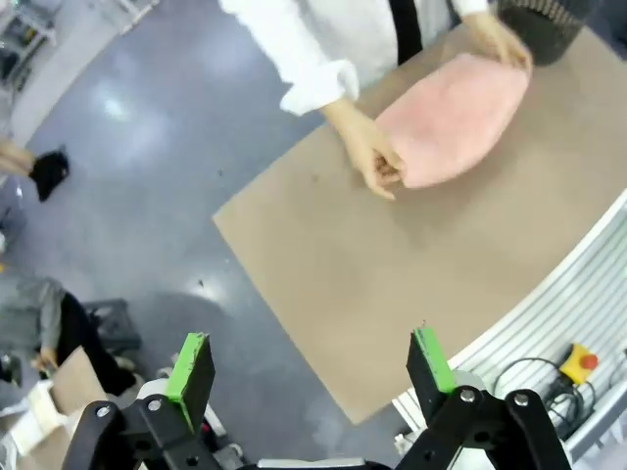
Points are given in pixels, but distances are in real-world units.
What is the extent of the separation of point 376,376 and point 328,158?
1.629 ft

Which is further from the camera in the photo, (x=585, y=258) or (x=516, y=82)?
(x=585, y=258)

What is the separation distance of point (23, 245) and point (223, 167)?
82.21 inches

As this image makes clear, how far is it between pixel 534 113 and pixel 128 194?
2.185 meters

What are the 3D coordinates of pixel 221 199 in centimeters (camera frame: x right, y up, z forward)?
(-48.7, 22.3, 186.4)

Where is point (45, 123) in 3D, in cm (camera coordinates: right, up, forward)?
(-253.0, 110.9, 256.7)

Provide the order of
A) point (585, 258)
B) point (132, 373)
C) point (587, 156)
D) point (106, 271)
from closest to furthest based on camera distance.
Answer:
point (587, 156) < point (585, 258) < point (132, 373) < point (106, 271)

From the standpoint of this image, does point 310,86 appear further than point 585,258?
No

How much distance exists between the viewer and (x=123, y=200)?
6.779 ft

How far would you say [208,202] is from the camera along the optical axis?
1885 millimetres

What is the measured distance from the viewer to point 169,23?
230.2cm

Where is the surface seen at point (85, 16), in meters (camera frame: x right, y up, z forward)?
(-2.066, 2.047, 2.292)

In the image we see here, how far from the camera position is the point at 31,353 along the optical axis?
1.206 metres

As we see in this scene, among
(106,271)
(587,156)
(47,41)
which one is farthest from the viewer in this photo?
(47,41)

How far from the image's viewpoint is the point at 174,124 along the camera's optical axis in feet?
6.744

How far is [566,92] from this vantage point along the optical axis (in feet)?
2.231

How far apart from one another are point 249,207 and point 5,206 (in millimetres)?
3318

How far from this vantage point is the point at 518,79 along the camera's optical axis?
601mm

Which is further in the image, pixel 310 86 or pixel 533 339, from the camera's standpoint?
pixel 533 339

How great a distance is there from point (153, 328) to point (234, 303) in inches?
22.02

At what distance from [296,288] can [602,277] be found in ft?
2.616

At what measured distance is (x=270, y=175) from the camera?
2.750 ft

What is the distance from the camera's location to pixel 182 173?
1.965m
